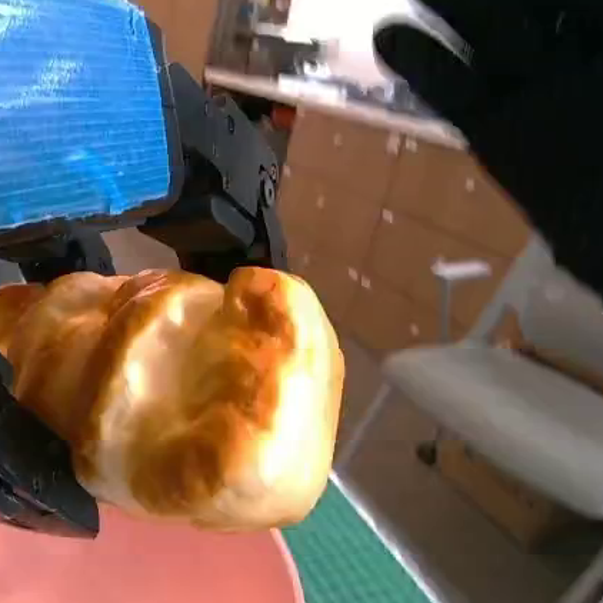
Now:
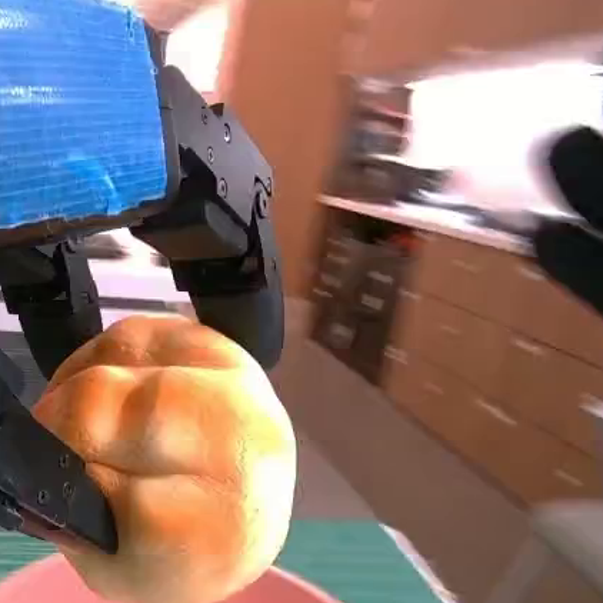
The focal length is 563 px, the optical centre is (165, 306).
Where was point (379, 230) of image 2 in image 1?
[260, 107]
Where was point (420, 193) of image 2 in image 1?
[300, 69]
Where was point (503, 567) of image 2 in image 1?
[360, 410]
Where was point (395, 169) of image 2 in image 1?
[275, 44]
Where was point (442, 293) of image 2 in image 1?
[317, 169]
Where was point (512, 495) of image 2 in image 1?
[371, 350]
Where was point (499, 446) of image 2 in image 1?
[362, 309]
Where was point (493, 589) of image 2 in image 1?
[352, 429]
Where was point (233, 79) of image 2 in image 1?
out of view
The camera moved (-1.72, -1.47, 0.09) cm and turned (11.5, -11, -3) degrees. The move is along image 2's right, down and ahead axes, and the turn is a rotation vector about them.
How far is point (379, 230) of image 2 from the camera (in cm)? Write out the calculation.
Same point in image 1: (260, 107)
Lens distortion: small
Corrected for the turn = (260, 107) rotated by (-11.5, 11, 3) degrees = (377, 228)
Parallax in x = 377 − 379 = -2 px, too small to triangulate
Depth by eye ≈ 289.5 cm
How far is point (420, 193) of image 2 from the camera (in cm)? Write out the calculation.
Same point in image 1: (300, 69)
Lens distortion: small
Corrected for the turn = (300, 69) rotated by (-11.5, 11, 3) degrees = (419, 192)
Parallax in x = 419 − 420 = -1 px, too small to triangulate
Depth by eye ≈ 297.9 cm
